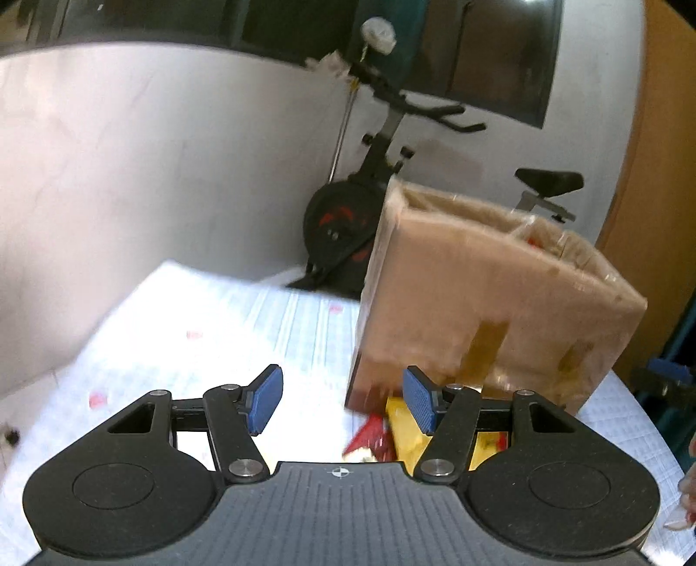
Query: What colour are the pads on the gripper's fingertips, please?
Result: They are blue.
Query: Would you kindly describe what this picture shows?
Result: A robot gripper reaches over a table covered with a checked cloth, where a large open box sits tilted near some packets, with an exercise bike behind it.
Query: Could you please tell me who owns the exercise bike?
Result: Sorry, the photo can't tell me that.
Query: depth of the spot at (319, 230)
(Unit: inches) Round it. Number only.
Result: 56
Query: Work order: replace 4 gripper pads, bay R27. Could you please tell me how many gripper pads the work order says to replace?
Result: 4 gripper pads.
